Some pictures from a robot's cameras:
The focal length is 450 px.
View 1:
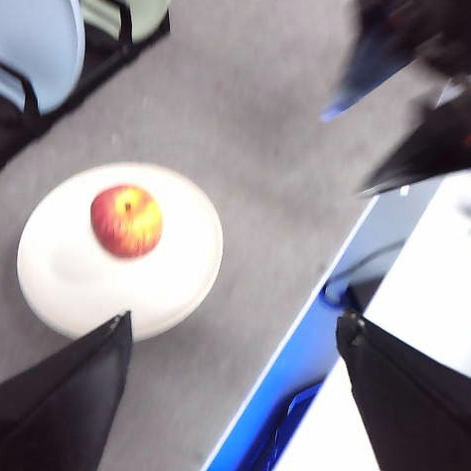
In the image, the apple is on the left.
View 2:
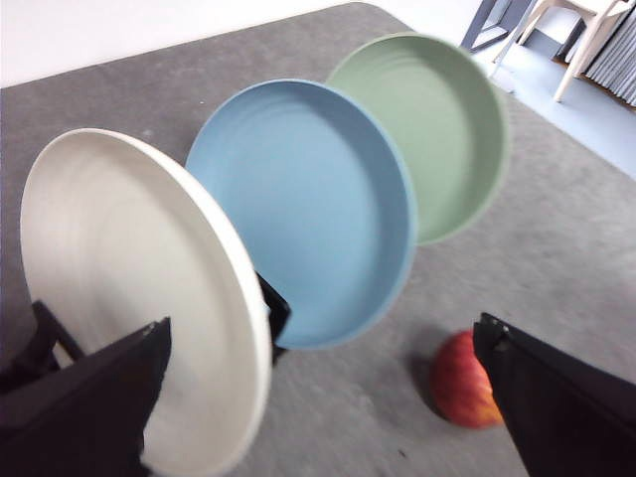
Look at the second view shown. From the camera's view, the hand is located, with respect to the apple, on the left.
